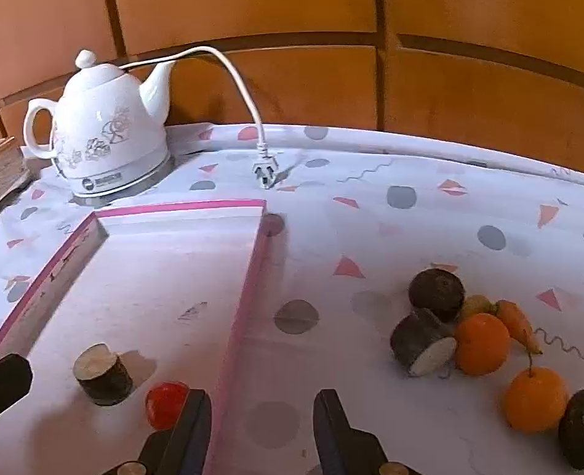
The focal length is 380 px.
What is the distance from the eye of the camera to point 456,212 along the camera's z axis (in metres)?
0.358

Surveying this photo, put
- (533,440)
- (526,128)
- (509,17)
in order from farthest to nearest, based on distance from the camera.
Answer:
(526,128) > (509,17) > (533,440)

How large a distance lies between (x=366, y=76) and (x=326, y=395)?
1.444 ft

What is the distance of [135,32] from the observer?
0.478 metres

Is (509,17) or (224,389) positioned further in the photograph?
(509,17)

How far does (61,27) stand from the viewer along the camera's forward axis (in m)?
0.482

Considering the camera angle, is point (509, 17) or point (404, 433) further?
point (509, 17)

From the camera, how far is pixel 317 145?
0.491m

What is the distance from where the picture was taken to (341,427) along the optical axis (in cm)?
9.1

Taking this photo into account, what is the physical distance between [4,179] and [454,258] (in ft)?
2.195

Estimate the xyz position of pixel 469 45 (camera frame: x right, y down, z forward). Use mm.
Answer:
(223, -248, 395)

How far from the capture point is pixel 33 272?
33.4cm

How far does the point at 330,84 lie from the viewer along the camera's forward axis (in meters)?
0.472

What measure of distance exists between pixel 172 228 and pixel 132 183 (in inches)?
5.55

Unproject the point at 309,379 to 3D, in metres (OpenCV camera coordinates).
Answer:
(0.011, 0.085, 0.218)

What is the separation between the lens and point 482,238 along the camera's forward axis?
33.8 cm

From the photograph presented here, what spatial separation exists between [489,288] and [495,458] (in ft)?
0.501
